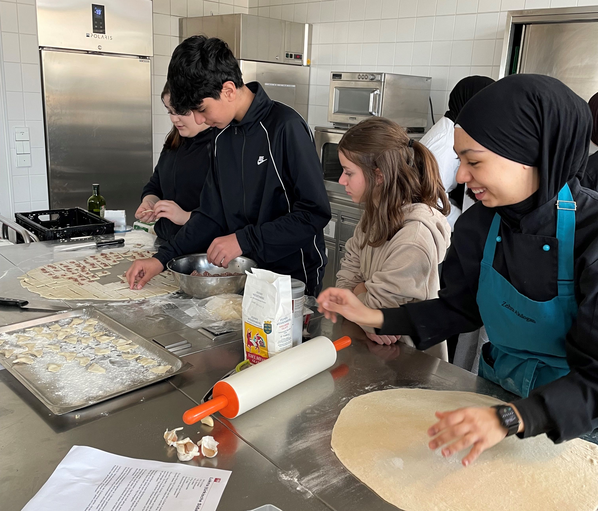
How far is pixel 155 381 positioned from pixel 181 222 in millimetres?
1229

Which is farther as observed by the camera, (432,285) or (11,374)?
(432,285)

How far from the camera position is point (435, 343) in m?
1.39

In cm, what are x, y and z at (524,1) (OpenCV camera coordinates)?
(131, -148, 319)

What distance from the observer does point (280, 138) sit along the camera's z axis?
6.35 ft

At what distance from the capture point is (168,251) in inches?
78.8

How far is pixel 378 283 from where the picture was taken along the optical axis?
1.59 m

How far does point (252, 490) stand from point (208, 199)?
1.41 m

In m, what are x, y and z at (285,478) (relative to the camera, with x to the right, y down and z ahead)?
(-0.02, 0.37, 0.91)

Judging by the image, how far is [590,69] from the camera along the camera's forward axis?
9.77ft

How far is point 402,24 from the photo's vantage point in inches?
152

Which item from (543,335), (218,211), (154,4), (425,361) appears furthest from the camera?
(154,4)

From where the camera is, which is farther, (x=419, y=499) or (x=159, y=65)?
(x=159, y=65)

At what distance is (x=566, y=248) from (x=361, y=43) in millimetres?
3430

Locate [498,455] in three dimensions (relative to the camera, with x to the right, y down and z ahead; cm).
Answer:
(37, 37, 101)

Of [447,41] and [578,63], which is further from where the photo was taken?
[447,41]

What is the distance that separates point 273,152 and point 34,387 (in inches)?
44.6

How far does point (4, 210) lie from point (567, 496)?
12.3 ft

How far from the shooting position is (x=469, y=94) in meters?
3.01

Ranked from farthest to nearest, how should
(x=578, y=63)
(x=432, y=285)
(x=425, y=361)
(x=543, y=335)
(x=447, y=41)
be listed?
(x=447, y=41) > (x=578, y=63) > (x=432, y=285) > (x=425, y=361) > (x=543, y=335)

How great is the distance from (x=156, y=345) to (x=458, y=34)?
307 centimetres

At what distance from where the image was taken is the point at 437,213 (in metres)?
1.71

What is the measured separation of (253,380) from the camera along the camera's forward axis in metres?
1.10
